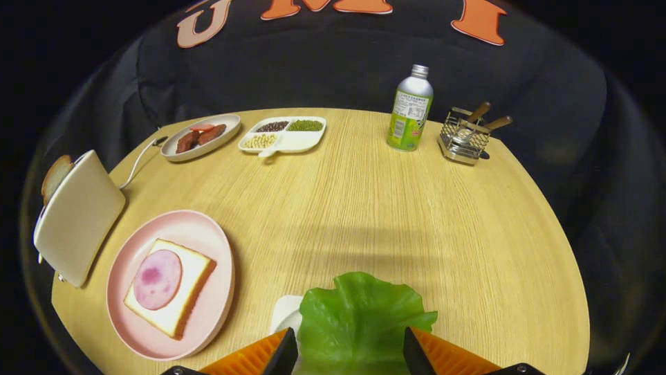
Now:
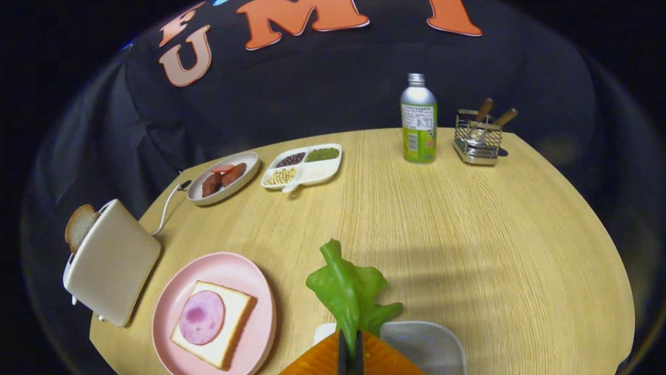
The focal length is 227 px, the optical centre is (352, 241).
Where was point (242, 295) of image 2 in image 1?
[201, 258]
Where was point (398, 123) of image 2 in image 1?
[389, 108]
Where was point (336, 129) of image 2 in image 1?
[325, 104]
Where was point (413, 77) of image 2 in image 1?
[418, 69]
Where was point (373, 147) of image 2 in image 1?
[358, 126]
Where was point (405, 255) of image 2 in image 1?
[372, 235]
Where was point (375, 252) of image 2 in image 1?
[343, 227]
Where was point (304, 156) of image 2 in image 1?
[287, 125]
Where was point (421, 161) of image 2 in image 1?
[403, 148]
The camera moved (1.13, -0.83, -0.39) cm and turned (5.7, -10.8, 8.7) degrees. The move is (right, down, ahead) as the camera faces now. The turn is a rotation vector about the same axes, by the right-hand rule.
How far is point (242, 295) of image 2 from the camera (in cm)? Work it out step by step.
In image 1: (201, 258)
Lens distortion: too large to triangulate
Depth ≈ 22.8 cm
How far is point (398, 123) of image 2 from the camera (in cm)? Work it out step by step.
In image 1: (389, 108)
Lens distortion: too large to triangulate
Depth ≈ 58.5 cm
